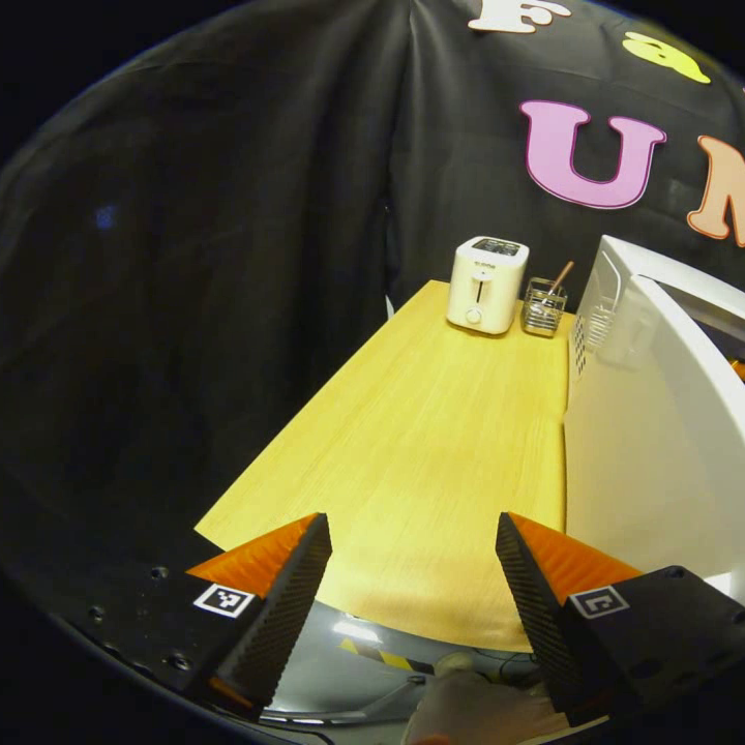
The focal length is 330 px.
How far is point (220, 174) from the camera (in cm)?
31.0
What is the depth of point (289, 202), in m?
0.45
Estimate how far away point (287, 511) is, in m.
0.28
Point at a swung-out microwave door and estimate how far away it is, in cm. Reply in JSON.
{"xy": [676, 455], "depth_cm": 15.2}
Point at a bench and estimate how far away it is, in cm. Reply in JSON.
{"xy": [417, 455], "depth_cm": 36.7}
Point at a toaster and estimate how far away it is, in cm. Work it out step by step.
Location: (486, 284)
Endpoints: (450, 276), (519, 292)
Apparent size = sqrt((519 - 450)^2 + (292 - 276)^2) = 71 px
Real size ≈ 12.6 cm
Distance from the camera = focal length * real size / apparent size = 330 * 12.6 / 71 = 58.6 cm
